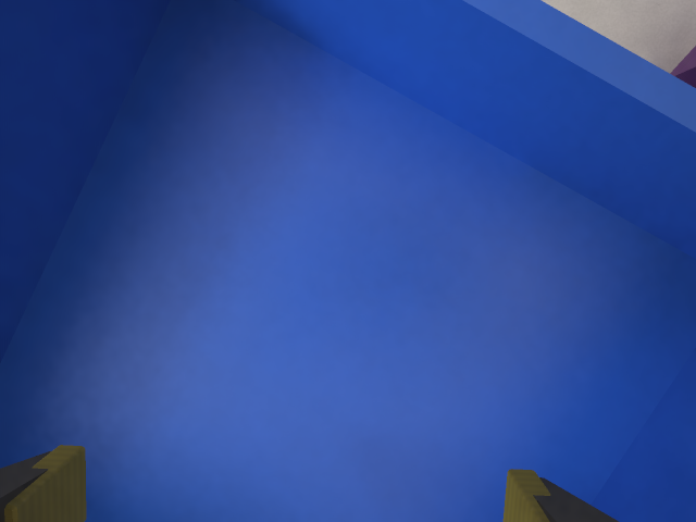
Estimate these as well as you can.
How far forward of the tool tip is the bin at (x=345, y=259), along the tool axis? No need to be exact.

It's 7 cm.

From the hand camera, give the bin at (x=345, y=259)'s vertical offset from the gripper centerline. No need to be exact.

Target offset 4 cm up.

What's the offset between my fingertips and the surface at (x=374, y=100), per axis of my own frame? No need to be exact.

The fingertips need to go 2 cm right, 10 cm up and 7 cm forward.

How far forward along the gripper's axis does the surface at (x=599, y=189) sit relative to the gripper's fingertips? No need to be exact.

5 cm in the pointing direction.

